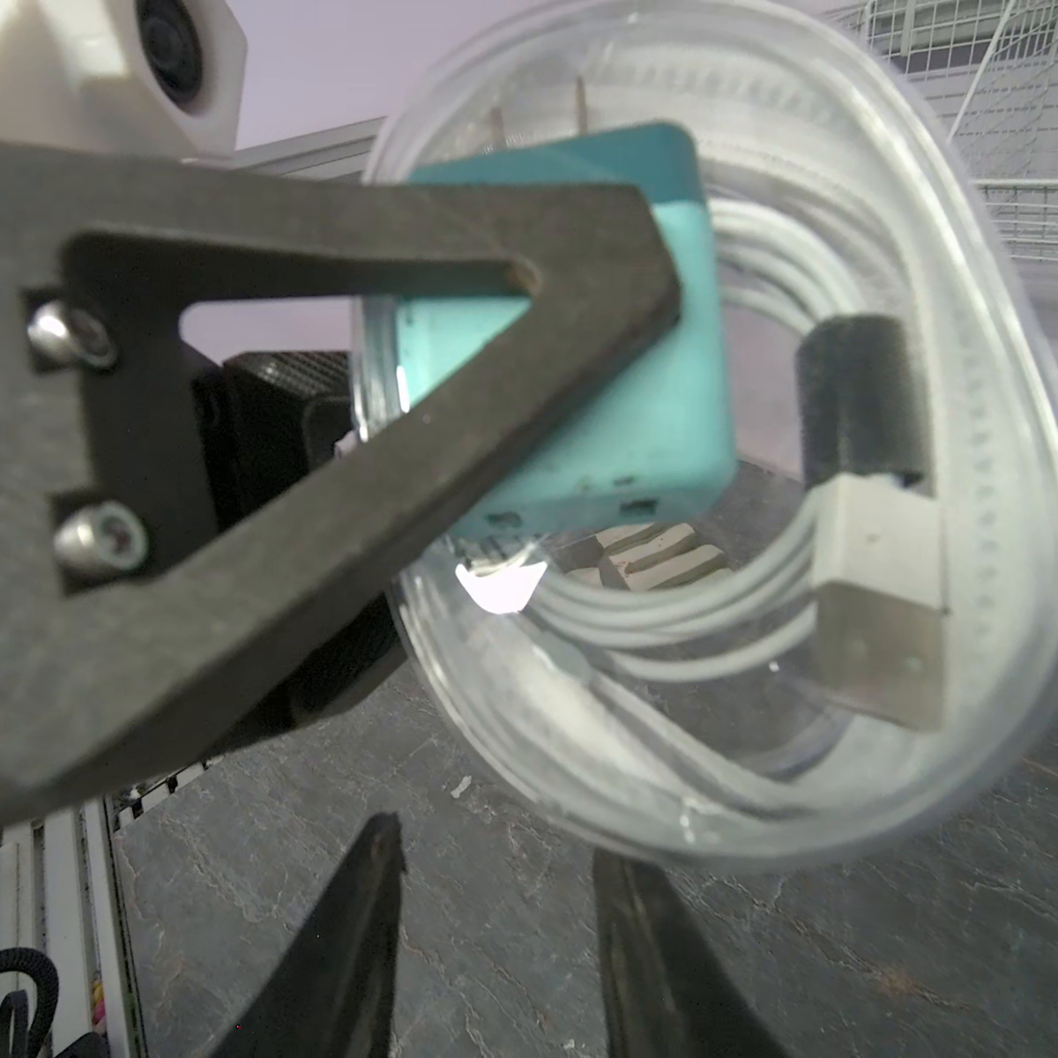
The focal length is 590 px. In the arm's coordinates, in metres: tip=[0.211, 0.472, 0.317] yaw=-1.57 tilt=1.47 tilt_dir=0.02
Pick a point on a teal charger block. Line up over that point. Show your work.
Teal charger block: at (629, 413)
Spot straight below the gripper: (494, 852)
Gap right in the picture ~ 0.029 m
Gap up in the picture ~ 0.017 m
Picture right, in the arm's axes = (cos(yaw), sin(yaw)) = (cos(-1.57), sin(-1.57)) = (0.001, -1.000)
Picture up, in the arm's axes = (-sin(yaw), cos(yaw)) = (1.000, 0.001)
Move = gap right * picture right + gap up * picture up = 0.029 * (0.001, -1.000) + 0.017 * (1.000, 0.001) = (0.017, -0.029) m
Goal = tip + move = (0.211, 0.472) + (0.017, -0.029) = (0.228, 0.443) m
Length of the move = sqrt(0.017**2 + (-0.029)**2) = 0.034 m
Lined up already (within 0.02 m)? 0.034 >= 0.02, so no
